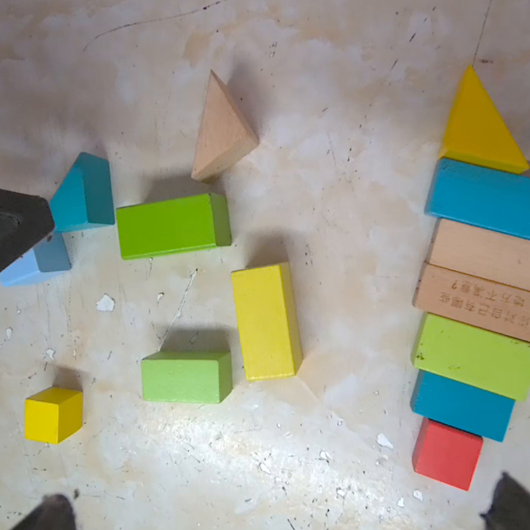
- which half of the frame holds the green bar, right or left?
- left
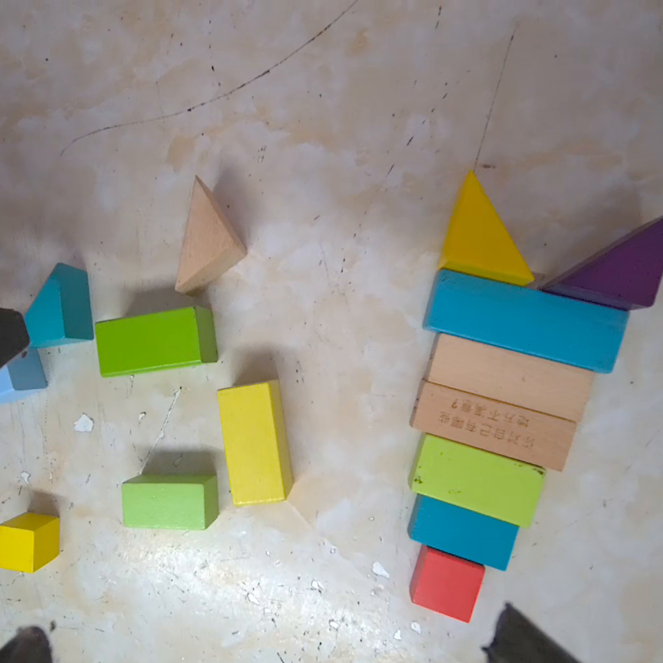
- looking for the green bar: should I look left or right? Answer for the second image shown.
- left
